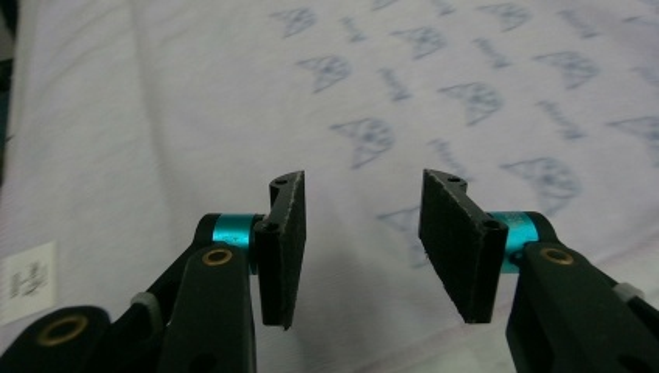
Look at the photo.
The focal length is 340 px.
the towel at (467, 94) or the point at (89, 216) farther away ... the towel at (467, 94)
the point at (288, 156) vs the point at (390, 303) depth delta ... 3.8 cm
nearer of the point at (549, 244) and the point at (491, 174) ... the point at (549, 244)
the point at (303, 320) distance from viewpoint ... 12.4 cm
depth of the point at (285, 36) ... 21.1 cm
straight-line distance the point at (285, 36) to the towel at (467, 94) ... 11.5 cm
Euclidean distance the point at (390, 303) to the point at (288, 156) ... 8.2 cm
